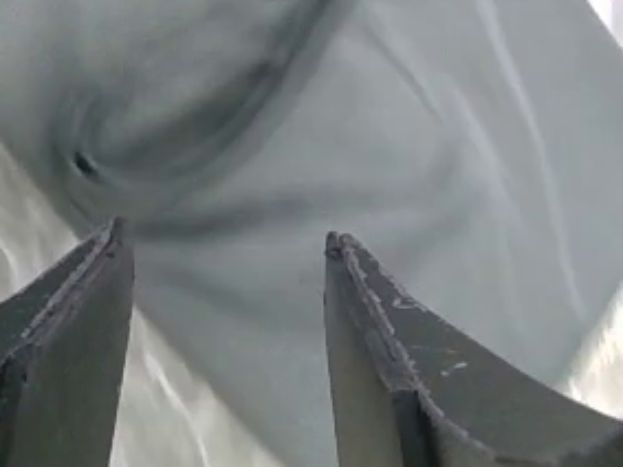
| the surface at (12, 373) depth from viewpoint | 0.085 metres |
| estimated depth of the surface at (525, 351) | 0.334 metres |
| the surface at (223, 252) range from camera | 0.276 metres |
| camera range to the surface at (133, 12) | 0.255 metres |
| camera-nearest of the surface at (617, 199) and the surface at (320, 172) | the surface at (320, 172) |
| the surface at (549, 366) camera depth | 0.340 metres |
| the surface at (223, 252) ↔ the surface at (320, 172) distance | 0.045 metres |
